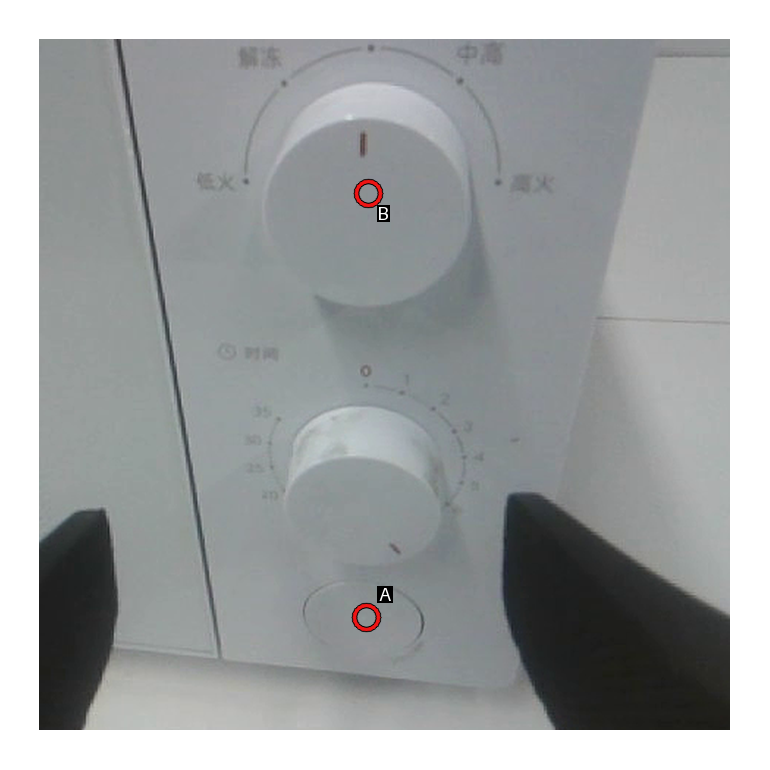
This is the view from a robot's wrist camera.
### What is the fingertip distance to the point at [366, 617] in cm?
11

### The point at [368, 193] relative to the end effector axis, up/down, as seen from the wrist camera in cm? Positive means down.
-5

